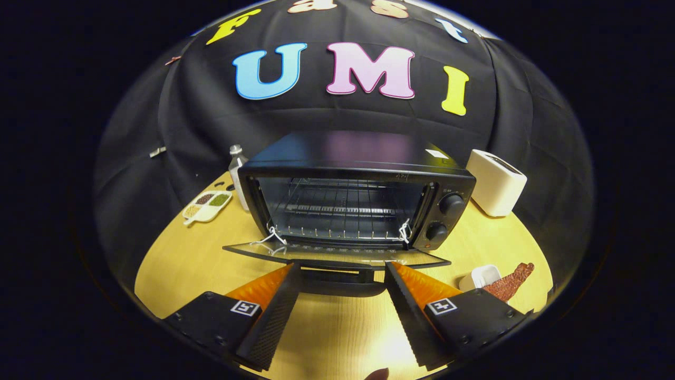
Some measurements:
i need the depth for the surface at (352, 73)
Measure in millimeters. Digits only.
493
i need the depth for the surface at (275, 81)
Measure in millimeters. Digits only.
492
i need the depth for the surface at (259, 141)
Measure in millimeters. Digits only.
647
